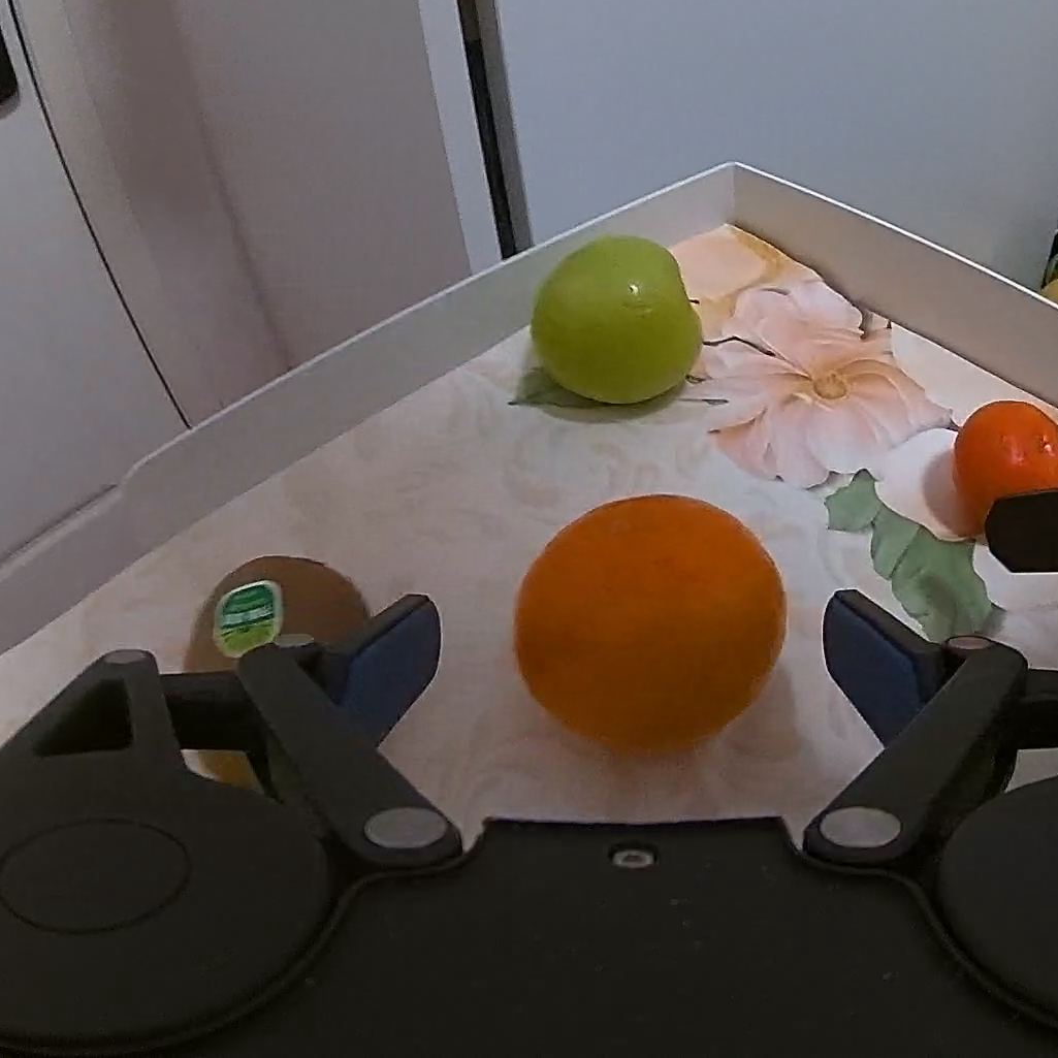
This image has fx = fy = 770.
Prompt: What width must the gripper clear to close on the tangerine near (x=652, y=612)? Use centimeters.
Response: 5.6 centimeters

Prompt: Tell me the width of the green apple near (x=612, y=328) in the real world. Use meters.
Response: 0.051 meters

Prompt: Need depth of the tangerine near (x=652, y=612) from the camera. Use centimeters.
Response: 15.0 centimeters

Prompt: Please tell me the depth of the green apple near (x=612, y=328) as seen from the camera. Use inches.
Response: 9.2 inches

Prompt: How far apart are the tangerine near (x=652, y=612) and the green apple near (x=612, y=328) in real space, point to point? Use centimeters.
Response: 10.9 centimeters

